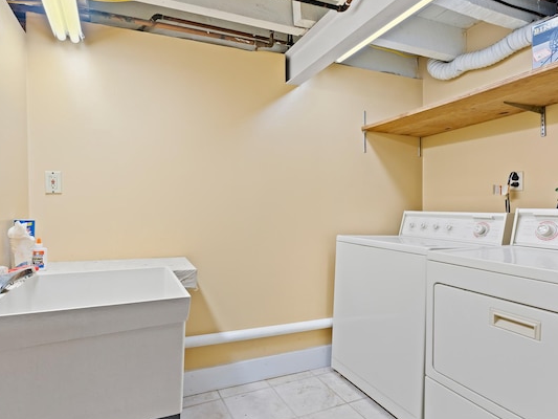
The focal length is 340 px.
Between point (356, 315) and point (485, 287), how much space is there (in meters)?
0.91

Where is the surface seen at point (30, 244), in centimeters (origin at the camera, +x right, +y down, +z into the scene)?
(-106, 15, 149)

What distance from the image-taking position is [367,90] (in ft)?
8.17

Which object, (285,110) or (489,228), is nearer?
(489,228)

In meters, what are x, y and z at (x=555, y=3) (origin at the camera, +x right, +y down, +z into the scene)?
(1.52, -1.13, 1.88)

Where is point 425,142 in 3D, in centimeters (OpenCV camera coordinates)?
(115, -52, 267)

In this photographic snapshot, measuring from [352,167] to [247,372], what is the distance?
153 centimetres

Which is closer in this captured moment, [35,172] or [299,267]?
[35,172]

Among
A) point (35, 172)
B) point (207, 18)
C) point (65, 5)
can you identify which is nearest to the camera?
point (65, 5)

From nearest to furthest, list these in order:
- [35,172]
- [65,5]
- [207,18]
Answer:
1. [65,5]
2. [35,172]
3. [207,18]

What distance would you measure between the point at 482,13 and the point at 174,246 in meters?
2.11

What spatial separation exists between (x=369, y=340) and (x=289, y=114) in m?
1.46

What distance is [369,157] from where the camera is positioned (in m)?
2.50

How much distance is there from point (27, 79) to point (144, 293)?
47.3 inches

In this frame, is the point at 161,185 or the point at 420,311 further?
the point at 161,185

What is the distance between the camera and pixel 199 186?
2033 mm

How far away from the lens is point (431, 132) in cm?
253

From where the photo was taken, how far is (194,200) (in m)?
2.02

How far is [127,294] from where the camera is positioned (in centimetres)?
154

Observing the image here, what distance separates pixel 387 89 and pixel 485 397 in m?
2.06

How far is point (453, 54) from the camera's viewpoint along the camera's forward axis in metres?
2.32

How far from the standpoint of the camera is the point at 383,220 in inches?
100

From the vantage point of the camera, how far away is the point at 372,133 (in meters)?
2.52
